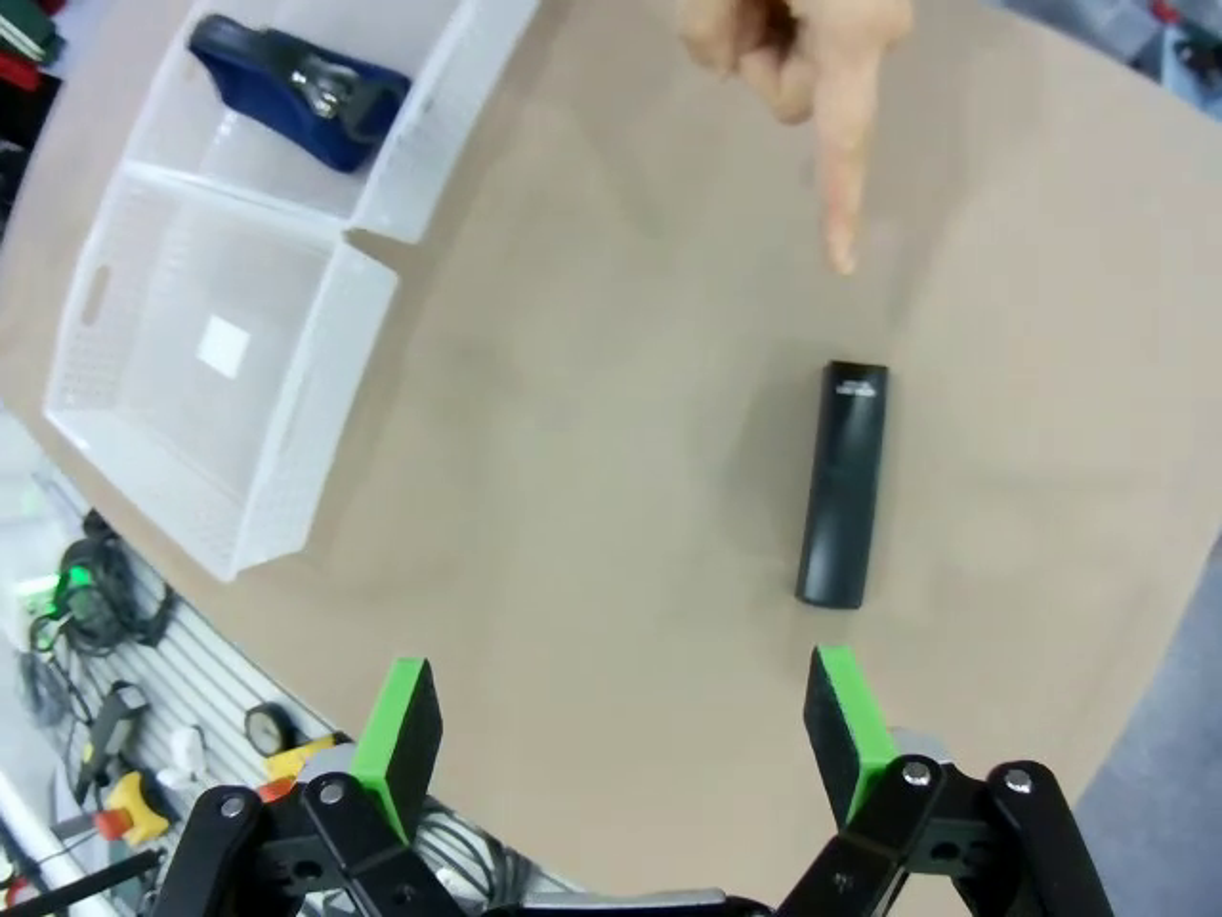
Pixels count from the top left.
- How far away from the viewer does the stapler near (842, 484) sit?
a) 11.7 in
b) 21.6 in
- a
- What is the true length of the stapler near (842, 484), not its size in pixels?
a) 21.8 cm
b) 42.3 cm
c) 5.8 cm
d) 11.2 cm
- d
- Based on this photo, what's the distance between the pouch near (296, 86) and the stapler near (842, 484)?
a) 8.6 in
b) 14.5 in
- b
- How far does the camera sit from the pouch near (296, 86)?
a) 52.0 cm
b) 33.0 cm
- b
